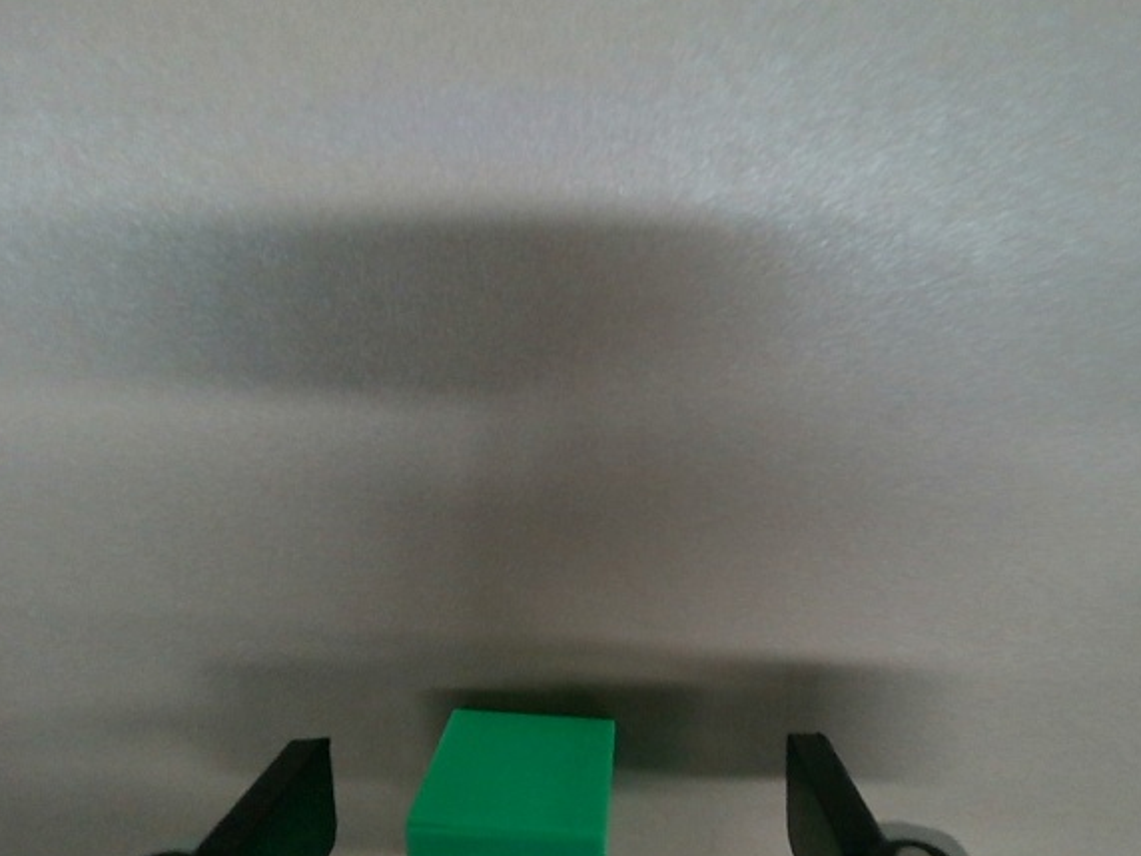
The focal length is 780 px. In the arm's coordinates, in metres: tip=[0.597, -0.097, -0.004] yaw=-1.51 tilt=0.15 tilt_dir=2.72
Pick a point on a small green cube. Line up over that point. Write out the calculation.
Small green cube: pixel (511, 827)
Going straight down, the gripper lands at: (560, 749)
Gap right in the image ≈ -0.004 m
Gap up in the image ≈ 0.007 m (as if seen from straight overhead; perspective puts the point's pixel below the landing spot)
Image right, in the arm's axes = (cos(yaw), sin(yaw)) = (cos(-1.51), sin(-1.51)) = (0.061, -0.998)
Image up, in the arm's axes = (-sin(yaw), cos(yaw)) = (0.998, 0.061)
Move = gap right × image right + gap up × image up = -0.004 × (0.061, -0.998) + 0.007 × (0.998, 0.061) = (0.007, 0.004) m
New position = tip + move = (0.597, -0.097) + (0.007, 0.004) = (0.604, -0.093) m
Length of the move = √(0.007² + 0.004²) = 0.008 m
Already lined up (within 0.02 m)? 0.008 < 0.02, so yes
